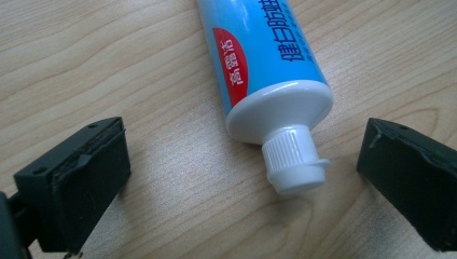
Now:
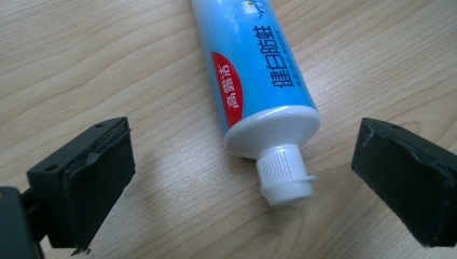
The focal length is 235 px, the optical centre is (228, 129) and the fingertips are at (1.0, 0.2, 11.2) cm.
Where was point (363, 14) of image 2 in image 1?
out of view
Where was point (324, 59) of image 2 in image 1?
[334, 42]
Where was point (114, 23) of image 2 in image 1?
[110, 4]
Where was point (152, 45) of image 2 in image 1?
[150, 27]
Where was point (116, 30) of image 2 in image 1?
[113, 12]
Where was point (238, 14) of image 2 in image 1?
out of view
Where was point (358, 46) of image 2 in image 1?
[369, 29]
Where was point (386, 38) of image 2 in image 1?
[399, 21]
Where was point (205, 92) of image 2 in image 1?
[206, 75]
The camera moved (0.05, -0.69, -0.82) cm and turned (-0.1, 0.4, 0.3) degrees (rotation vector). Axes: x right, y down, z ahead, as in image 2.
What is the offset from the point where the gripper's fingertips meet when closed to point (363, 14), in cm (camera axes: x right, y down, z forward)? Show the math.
Match in image 1: out of view, so can't triangulate
Depth ≈ 14.6 cm
Right of the camera = (x − centre x) × depth ÷ focal length = (363 − 228) × 14.6 ÷ 235 = 8.4 cm
Down from the camera = (y − centre y) × depth ÷ focal length = (14 − 129) × 14.6 ÷ 235 = -7.1 cm
From the fingertips = (right, down, depth) − fingertips = (8.4, -7.1, 14.6) − (1.0, 0.2, 11.2) = (7.4, -7.3, 3.4) cm
If I closed now, would that point be between the fingertips? no
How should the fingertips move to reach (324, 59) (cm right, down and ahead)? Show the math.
Match in image 1: (334, 42)
Lens distortion: small
Corrected for the turn = (334, 42) rotated by (0.1, -0.4, -0.3) degrees = (332, 41)
Shift in y = 41 − 59 = -18 px
Pixels from centre = 41 − 129 = -88 px
Depth = (focal length × move down − pixels from centre × move ahead) ÷ shift = (235 × (-0.69) − (-88) × (-0.82)) ÷ (-18) = (-162.15 − 72.16) ÷ (-18) = -234.31 ÷ (-18) = 13.0 cm
Right of the camera = (x − centre x) × depth ÷ focal length = (324 − 228) × 13.0 ÷ 235 = 5.3 cm
Down from the camera = (y − centre y) × depth ÷ focal length = (59 − 129) × 13.0 ÷ 235 = -3.9 cm
From the fingertips = (right, down, depth) − fingertips = (5.3, -3.9, 13.0) − (1.0, 0.2, 11.2) = (4.3, -4.1, 1.8) cm
If I closed now, would that point be between the fingertips? no
